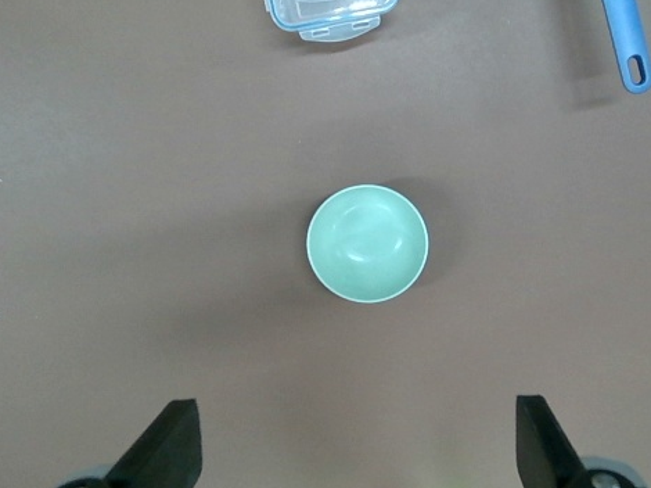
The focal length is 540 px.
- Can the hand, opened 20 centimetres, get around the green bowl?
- Yes.
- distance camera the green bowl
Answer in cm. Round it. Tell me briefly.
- Maybe 63 centimetres.
